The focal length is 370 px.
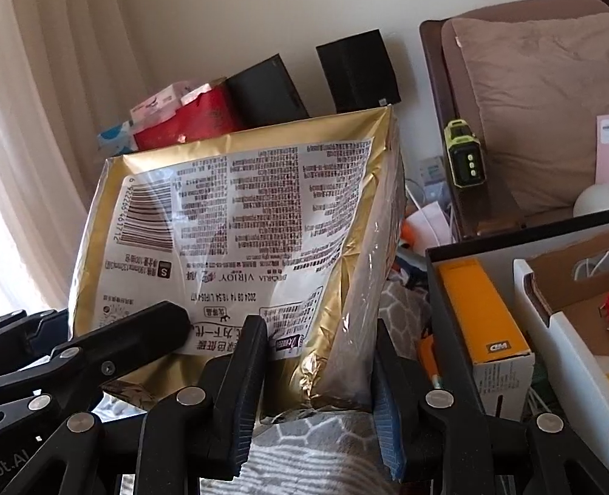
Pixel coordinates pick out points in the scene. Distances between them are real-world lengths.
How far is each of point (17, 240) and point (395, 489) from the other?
2.525 ft

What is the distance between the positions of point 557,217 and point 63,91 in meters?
1.258

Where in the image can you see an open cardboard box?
(596,348)

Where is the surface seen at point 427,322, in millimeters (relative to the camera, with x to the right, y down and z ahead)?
(159, 99, 462)

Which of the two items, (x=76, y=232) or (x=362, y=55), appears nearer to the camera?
(x=76, y=232)

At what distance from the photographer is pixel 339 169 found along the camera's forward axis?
12.6cm

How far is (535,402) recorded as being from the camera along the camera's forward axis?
212mm

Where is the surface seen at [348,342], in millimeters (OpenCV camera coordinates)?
(11, 24, 92)

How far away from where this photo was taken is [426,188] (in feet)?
3.100

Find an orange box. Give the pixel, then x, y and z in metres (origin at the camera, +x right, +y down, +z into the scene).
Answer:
(487, 311), at (0.127, 0.046, 0.237)

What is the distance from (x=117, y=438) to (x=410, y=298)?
40.1 centimetres

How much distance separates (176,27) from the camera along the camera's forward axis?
1.094 m

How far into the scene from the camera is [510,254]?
0.310m

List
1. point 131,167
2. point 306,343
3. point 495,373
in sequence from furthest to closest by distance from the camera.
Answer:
point 495,373
point 131,167
point 306,343

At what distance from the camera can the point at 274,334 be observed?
11.8 cm

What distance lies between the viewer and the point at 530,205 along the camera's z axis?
0.739 m

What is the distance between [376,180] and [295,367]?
0.202ft

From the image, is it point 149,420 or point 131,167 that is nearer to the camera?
point 149,420

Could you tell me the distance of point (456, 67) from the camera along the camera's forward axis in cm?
87.5
